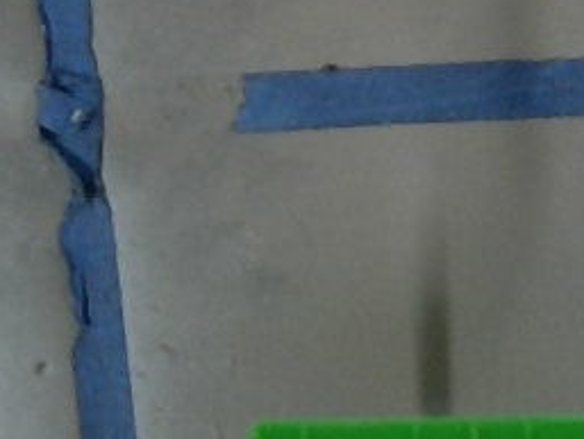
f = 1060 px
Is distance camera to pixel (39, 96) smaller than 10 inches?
Yes.
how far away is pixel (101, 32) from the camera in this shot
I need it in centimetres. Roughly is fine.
18 centimetres.
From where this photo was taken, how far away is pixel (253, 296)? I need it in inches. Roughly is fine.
8 inches.
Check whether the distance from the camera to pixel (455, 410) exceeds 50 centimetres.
No.
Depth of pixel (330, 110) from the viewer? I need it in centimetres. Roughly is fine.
18 centimetres.
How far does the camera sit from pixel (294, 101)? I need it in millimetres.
182 millimetres.
